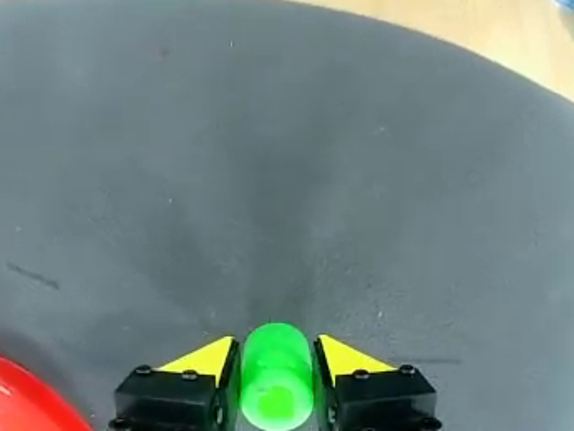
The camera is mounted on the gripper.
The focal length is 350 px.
[request] For this image, determine the depth of the point at [511, 189]. [millimeters] No need to be exact. Use a full sentence.
[reply] Along the camera's viewing axis, the point at [511, 189] is 172 mm out.
[request] what is distance of the point at [9, 264] to the camera
[millimeters] No need to be exact. Use a full sentence.
[reply] By my estimate, the point at [9, 264] is 156 mm from the camera.
[request] Give the depth of the point at [194, 274] relative to the camera. [millimeters] No need to be exact. Use a full sentence.
[reply] Looking through the camera, the point at [194, 274] is about 161 mm away.
[request] what is distance of the point at [206, 343] to the camera
[millimeters] No need to be exact. Use a full sentence.
[reply] Along the camera's viewing axis, the point at [206, 343] is 158 mm out.
[request] Estimate, in the real 3D scene, the distance from the point at [9, 264] to the point at [206, 343]. [millimeters] No need to be exact. Use a full sentence.
[reply] The distance from the point at [9, 264] to the point at [206, 343] is 128 mm.
[request] What's the distance to the point at [165, 203] from the camera position? [millimeters] No need to be exact. Use a full sentence.
[reply] The camera is separated from the point at [165, 203] by 164 mm.
